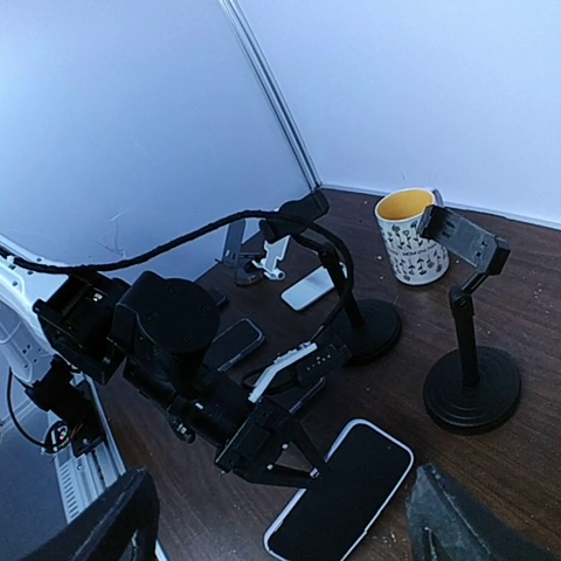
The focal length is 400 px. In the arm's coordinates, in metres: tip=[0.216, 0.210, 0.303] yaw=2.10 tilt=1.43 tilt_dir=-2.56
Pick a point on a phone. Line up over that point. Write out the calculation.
Phone: pixel (325, 520)
Going straight down, the gripper lands: below the picture
Gap right in the picture ~ -0.064 m
Gap up in the picture ~ 0.104 m
Picture right, in the arm's axes = (cos(yaw), sin(yaw)) = (cos(2.10), sin(2.10)) = (-0.505, 0.863)
Picture up, in the arm's axes = (-sin(yaw), cos(yaw)) = (-0.863, -0.505)
Move = gap right * picture right + gap up * picture up = -0.064 * (-0.505, 0.863) + 0.104 * (-0.863, -0.505) = (-0.057, -0.108) m
Target = tip + move = (0.216, 0.210) + (-0.057, -0.108) = (0.159, 0.102) m
Length of the move = sqrt((-0.057)**2 + (-0.108)**2) = 0.122 m
Already lined up (within 0.02 m)? 0.122 >= 0.02, so no
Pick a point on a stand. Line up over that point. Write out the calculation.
Stand: pixel (473, 385)
Going straight down, the gripper lands: below the picture
Gap right in the picture ~ 0.113 m
Gap up in the picture ~ 0.207 m
Picture right, in the arm's axes = (cos(yaw), sin(yaw)) = (cos(2.10), sin(2.10)) = (-0.505, 0.863)
Picture up, in the arm's axes = (-sin(yaw), cos(yaw)) = (-0.863, -0.505)
Move = gap right * picture right + gap up * picture up = 0.113 * (-0.505, 0.863) + 0.207 * (-0.863, -0.505) = (-0.236, -0.007) m
Target = tip + move = (0.216, 0.210) + (-0.236, -0.007) = (-0.020, 0.203) m
Length of the move = sqrt((-0.236)**2 + (-0.007)**2) = 0.236 m
Already lined up (within 0.02 m)? 0.236 >= 0.02, so no
